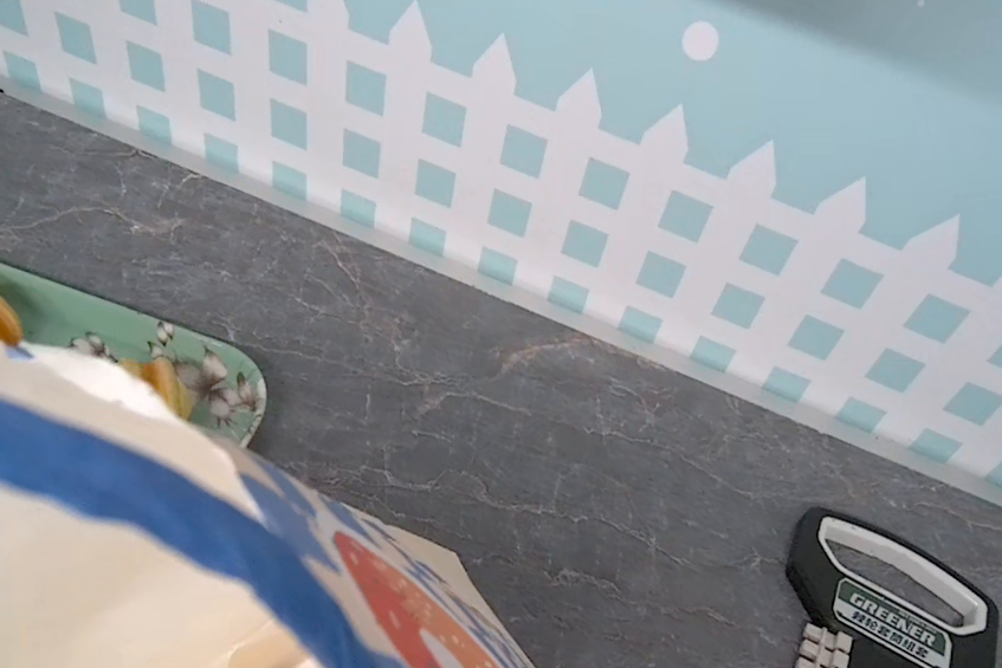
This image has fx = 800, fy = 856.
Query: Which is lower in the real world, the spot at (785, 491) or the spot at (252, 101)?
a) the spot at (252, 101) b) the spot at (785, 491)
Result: b)
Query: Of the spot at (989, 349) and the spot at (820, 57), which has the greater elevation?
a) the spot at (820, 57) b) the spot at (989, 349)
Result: a)
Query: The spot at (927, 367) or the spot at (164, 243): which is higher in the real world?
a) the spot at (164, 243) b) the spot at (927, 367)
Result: b)
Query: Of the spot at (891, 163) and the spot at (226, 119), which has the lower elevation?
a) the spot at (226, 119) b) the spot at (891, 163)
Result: a)
